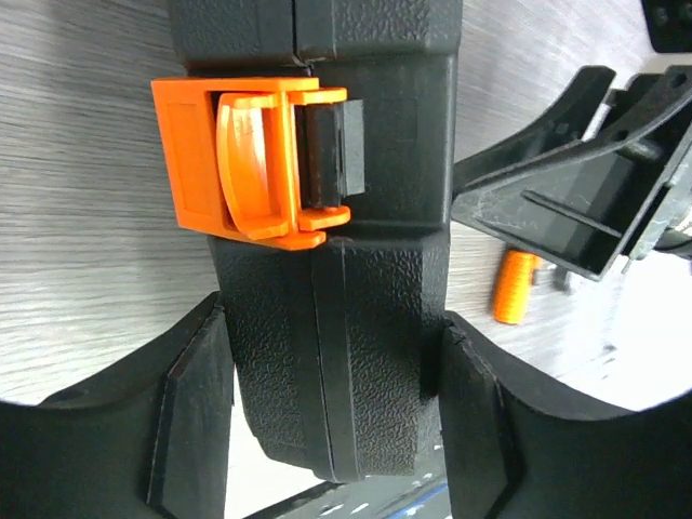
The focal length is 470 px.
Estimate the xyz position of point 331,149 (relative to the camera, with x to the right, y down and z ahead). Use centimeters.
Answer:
(-0.3, -2.4, 10.2)

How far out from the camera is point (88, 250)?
0.183 m

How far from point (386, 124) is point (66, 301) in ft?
0.491

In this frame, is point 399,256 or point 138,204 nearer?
point 399,256

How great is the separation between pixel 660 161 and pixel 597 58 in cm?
29.5

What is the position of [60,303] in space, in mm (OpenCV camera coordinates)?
(-111, 17, 181)

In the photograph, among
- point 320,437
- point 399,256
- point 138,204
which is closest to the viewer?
point 399,256

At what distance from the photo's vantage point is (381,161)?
106mm

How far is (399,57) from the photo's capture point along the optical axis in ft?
0.316

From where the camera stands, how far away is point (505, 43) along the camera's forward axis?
33.3 centimetres

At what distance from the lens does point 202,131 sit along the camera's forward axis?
0.102 m

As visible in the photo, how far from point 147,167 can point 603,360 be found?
0.786 m

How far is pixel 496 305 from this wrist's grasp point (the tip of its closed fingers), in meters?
0.293

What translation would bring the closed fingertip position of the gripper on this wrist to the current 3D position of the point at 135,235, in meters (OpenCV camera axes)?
(-0.086, -0.029, 0.044)

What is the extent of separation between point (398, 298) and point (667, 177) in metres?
0.165

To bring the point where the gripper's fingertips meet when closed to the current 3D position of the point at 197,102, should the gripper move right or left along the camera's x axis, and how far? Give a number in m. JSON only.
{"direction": "left", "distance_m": 0.031}

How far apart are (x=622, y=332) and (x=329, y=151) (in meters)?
0.806

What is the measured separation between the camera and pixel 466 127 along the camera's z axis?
32.8 cm

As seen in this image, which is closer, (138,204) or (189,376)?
(189,376)

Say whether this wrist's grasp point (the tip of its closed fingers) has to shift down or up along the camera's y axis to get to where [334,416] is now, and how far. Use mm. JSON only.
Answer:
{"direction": "down", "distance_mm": 27}

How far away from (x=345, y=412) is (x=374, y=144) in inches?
3.01

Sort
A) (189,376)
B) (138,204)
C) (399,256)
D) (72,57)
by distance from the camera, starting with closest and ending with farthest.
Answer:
1. (189,376)
2. (399,256)
3. (72,57)
4. (138,204)

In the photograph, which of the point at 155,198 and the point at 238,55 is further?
the point at 155,198

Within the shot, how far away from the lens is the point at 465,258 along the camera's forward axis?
0.374 meters

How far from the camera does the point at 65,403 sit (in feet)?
0.228

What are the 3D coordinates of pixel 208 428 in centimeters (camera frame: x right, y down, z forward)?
(-2.9, 3.6, 9.9)

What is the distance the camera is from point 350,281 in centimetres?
11.7
